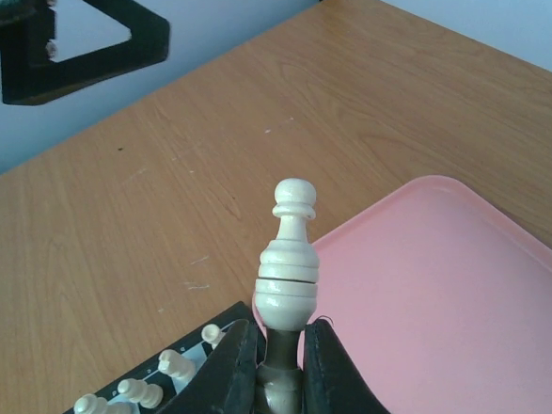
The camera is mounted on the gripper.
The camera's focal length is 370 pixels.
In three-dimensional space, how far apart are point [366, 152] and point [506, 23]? 22.8 centimetres.
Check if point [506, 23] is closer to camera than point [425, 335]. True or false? False.
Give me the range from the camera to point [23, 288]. 41.1 centimetres.
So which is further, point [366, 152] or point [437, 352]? Point [366, 152].
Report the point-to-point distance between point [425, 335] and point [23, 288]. 42.0 centimetres.
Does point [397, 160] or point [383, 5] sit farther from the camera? Point [383, 5].
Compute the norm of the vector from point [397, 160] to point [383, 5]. 33.0 centimetres.
